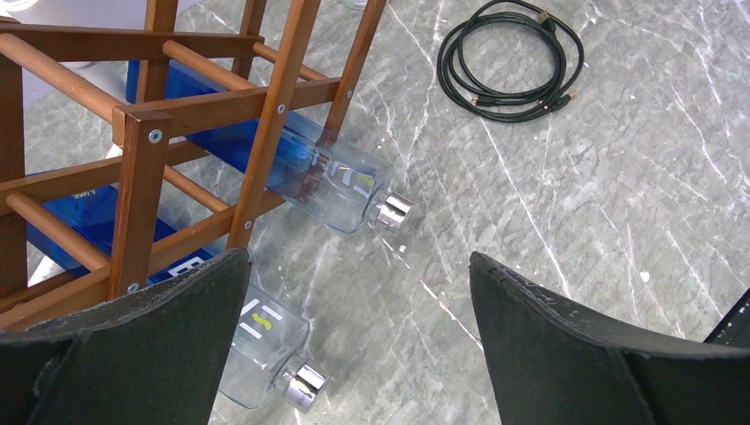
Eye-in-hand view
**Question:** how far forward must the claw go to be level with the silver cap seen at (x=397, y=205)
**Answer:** 0.130 m

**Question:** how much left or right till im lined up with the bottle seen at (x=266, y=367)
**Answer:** left 0.070 m

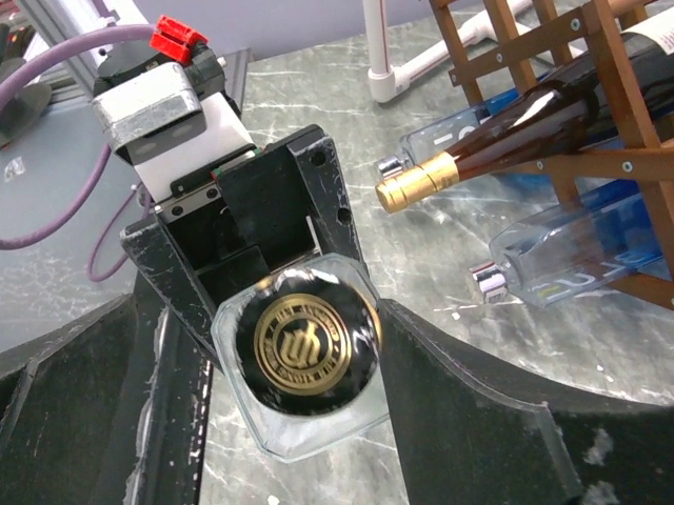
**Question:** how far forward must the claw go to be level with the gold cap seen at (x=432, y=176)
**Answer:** 0.202 m

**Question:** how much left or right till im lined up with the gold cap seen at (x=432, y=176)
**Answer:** right 0.134 m

